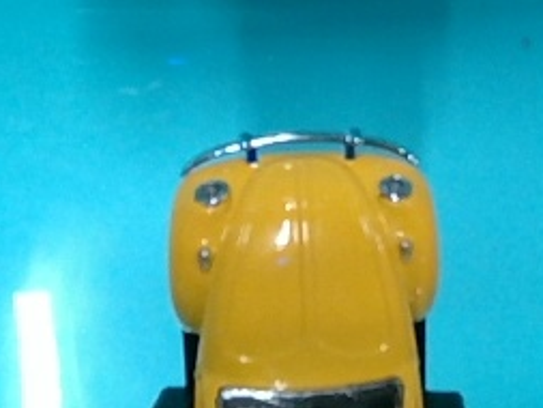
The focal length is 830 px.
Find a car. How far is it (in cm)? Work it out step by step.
Location: (305, 245)
Edges: (194, 390), (423, 390)
Apparent size = 423 - 194 = 229 px
Actual size ≈ 3.9 cm
Distance from the camera = focal length · actual size / apparent size = 830 · 3.9 / 229 = 14.1 cm
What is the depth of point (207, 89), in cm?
24.4
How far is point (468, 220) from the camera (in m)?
0.265
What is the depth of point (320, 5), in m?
0.247
